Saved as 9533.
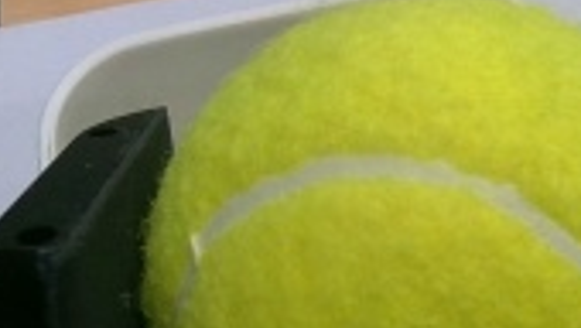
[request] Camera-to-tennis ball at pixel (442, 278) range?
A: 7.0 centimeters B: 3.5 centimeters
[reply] A
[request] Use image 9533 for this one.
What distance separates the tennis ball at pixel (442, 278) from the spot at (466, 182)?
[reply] 1.0 centimeters
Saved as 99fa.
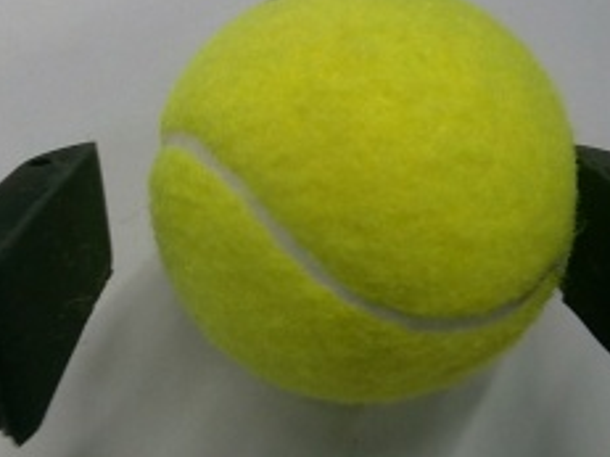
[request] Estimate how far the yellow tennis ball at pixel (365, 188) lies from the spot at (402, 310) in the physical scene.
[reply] 1.5 centimeters
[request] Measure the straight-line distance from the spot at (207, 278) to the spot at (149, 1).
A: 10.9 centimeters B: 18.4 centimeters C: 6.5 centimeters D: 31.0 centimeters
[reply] A
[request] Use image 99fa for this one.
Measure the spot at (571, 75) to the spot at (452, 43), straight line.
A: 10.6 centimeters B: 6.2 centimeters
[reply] A
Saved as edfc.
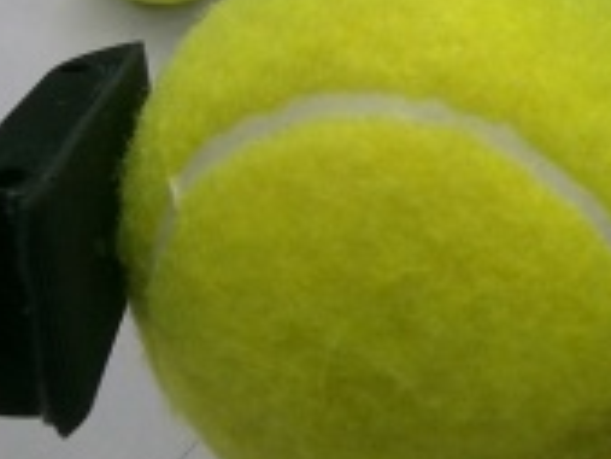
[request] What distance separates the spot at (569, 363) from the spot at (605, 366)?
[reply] 0.4 centimeters
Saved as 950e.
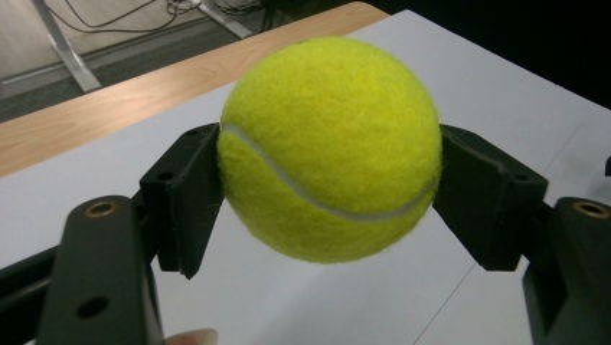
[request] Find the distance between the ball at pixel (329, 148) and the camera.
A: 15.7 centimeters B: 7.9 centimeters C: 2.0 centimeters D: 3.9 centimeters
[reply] B
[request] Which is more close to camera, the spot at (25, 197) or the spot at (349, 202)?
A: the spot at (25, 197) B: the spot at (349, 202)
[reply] B
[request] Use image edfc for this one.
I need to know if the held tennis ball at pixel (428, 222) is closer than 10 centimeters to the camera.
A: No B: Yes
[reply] B
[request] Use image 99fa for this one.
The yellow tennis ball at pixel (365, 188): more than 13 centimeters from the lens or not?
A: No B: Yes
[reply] A
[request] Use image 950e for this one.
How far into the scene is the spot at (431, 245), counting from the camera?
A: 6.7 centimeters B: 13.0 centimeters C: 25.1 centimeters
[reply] C
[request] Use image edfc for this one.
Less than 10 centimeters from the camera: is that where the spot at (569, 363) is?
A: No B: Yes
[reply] B
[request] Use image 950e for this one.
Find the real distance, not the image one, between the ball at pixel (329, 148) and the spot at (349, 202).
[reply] 1.5 centimeters
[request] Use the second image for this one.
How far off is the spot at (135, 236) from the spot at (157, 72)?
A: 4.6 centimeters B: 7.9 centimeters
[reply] A
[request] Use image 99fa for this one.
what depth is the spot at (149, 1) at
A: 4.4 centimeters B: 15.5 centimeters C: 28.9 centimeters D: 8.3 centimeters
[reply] B
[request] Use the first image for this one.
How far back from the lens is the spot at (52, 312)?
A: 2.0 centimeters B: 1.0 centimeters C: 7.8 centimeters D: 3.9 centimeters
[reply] C
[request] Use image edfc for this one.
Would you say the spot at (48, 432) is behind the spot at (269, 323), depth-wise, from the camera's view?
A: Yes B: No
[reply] A
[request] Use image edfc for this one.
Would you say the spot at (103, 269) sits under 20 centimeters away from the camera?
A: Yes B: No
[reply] A
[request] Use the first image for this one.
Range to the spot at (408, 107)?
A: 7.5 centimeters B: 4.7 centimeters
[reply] A
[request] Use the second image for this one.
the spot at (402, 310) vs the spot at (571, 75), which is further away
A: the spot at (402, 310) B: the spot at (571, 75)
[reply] B
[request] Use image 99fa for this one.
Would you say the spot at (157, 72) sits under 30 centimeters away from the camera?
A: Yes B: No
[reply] A
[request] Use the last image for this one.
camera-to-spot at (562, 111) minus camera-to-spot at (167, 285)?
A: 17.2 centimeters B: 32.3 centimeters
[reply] A
